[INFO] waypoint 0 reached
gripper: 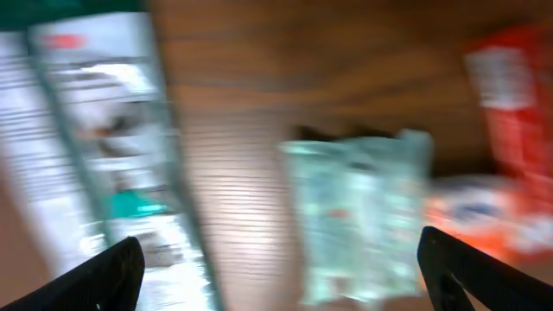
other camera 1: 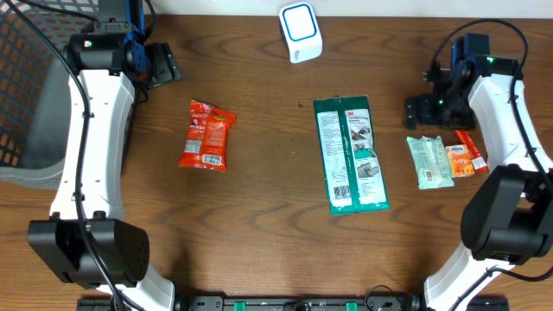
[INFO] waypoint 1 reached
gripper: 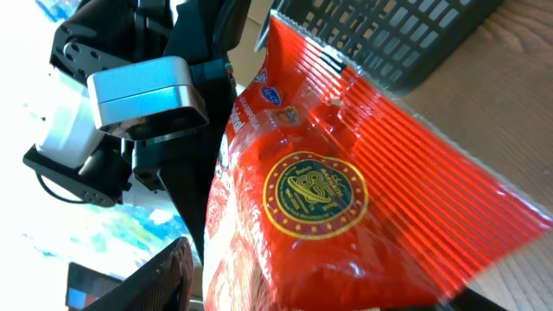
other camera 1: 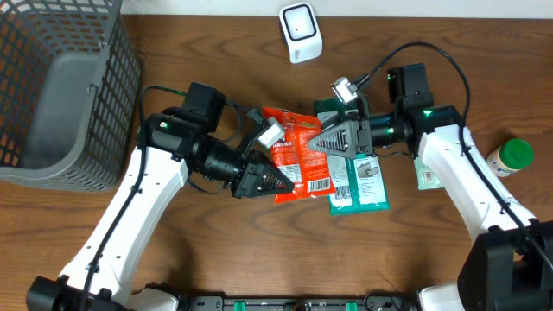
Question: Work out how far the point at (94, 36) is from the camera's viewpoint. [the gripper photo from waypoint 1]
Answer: 7.7 inches

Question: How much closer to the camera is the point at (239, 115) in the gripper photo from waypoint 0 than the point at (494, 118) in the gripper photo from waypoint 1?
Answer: 6.0 inches

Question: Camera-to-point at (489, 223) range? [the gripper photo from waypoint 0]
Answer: 7.6 inches

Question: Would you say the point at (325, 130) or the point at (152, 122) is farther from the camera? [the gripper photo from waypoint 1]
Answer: the point at (152, 122)

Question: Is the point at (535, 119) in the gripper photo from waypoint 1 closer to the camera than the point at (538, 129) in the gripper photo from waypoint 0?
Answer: no

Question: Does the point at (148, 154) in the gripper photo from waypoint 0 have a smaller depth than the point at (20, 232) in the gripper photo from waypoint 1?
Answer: yes

